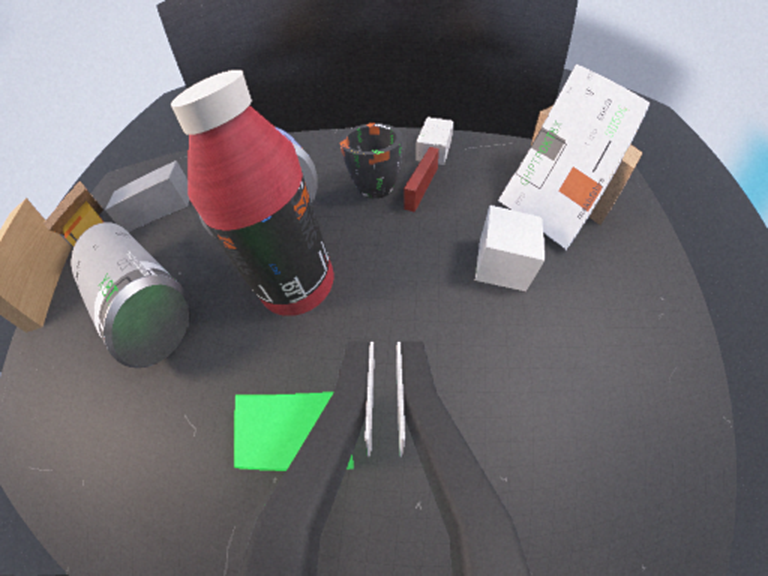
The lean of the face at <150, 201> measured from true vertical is 0°.
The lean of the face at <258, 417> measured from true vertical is 90°.
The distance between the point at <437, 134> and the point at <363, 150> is 7.3 cm.
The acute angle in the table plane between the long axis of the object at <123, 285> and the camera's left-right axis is 31°.
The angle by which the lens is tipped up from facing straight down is 32°.
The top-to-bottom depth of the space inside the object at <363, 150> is 4.6 cm.
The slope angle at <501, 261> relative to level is 90°.
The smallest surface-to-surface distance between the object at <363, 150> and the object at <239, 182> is 5.5 cm.
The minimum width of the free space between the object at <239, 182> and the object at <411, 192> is 7.0 cm.
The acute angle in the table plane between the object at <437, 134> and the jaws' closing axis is 73°.
